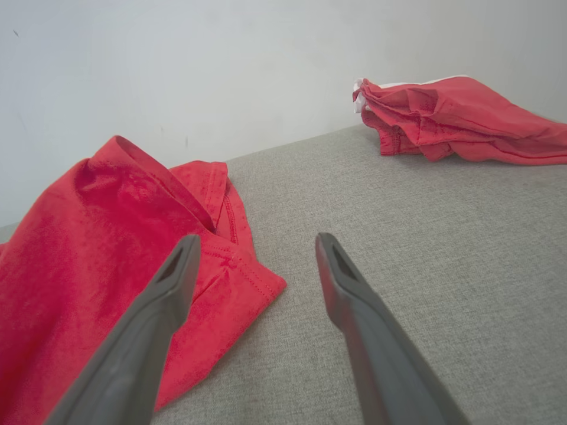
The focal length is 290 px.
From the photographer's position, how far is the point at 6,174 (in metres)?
0.540

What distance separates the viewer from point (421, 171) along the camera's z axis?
0.881 ft

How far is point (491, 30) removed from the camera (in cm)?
54.2

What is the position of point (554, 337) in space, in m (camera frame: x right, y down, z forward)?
(0.130, 0.060, 0.136)

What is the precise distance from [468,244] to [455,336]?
0.230 ft

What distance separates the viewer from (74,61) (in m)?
0.476

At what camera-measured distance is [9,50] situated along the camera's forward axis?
0.452 m

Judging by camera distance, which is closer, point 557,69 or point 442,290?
point 442,290

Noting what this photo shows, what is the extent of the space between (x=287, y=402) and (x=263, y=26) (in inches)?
21.21

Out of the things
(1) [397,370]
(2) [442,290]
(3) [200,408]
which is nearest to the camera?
(1) [397,370]

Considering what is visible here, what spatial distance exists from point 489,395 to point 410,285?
63 mm

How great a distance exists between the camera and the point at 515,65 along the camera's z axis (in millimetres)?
576

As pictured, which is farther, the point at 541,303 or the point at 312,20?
the point at 312,20

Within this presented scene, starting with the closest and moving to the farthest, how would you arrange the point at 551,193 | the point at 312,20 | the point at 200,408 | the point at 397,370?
the point at 397,370 < the point at 200,408 < the point at 551,193 < the point at 312,20

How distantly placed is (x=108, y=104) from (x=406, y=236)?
21.52 inches

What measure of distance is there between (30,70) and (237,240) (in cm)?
53.1

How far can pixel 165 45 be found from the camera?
48.7 centimetres

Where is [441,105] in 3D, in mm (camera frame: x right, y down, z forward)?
(120, -81, 232)

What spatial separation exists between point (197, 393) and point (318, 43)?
0.547 metres

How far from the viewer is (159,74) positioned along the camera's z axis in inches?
19.89

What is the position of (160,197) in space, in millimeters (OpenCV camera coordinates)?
(-83, -10, 195)

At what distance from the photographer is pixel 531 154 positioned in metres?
0.250

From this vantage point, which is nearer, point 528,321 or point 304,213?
point 528,321
